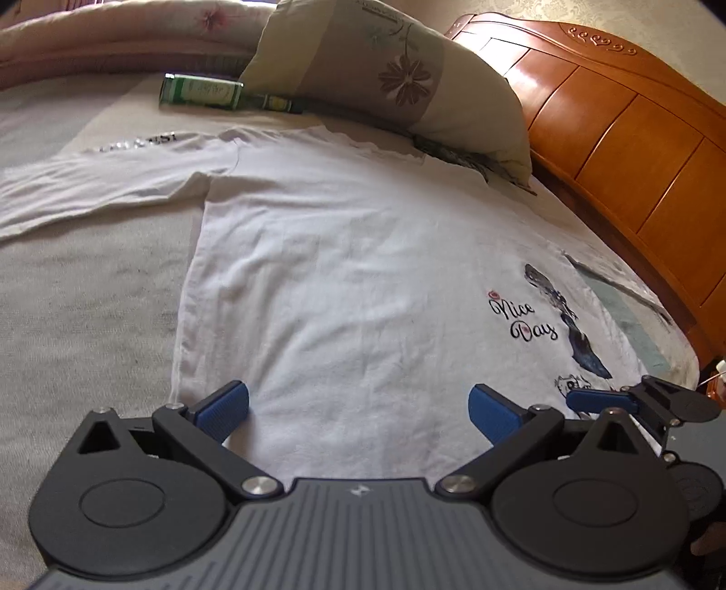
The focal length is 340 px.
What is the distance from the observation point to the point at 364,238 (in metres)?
0.27

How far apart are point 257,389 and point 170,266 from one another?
0.10 m

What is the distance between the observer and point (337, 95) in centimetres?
51.3

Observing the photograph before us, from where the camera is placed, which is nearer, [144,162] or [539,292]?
[144,162]

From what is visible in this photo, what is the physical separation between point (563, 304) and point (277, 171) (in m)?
0.33

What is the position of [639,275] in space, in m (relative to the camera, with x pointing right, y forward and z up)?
(0.698, 0.628, 0.077)

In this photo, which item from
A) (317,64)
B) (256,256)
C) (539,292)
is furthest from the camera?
(317,64)

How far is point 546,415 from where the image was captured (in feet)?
0.28

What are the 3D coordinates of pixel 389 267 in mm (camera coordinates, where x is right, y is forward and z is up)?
(22, 248, 28)

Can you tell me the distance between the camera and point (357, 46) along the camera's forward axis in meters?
0.46

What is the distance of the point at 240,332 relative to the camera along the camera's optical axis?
164 millimetres

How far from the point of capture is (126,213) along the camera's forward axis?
0.636 feet

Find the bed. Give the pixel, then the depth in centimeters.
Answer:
[82,291], 14.0 centimeters

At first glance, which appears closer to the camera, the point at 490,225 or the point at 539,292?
the point at 539,292

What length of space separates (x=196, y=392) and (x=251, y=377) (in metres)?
0.03

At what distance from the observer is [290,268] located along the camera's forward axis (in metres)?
0.21

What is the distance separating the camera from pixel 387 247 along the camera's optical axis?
0.885 feet

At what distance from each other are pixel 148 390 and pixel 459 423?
0.510ft
